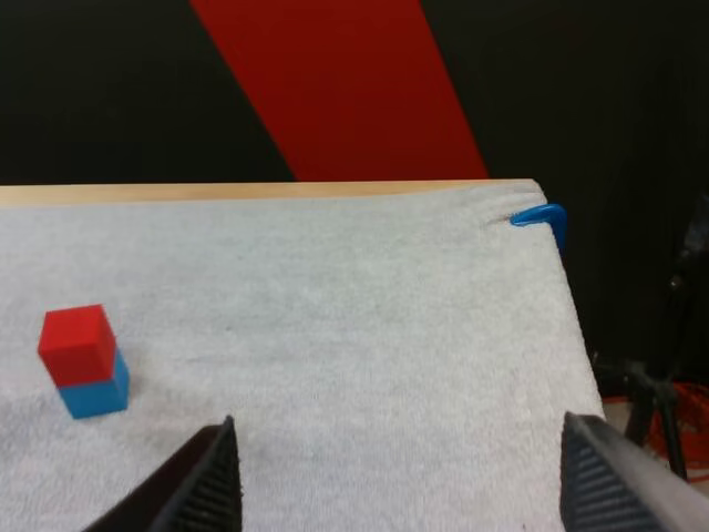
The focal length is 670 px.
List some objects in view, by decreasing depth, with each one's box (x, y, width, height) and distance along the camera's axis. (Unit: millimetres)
- blue clamp: [510, 204, 57, 49]; 666 mm
- white cloth: [0, 183, 602, 349]; 538 mm
- blue cube: [59, 348, 71, 71]; 495 mm
- red cube: [38, 305, 78, 82]; 459 mm

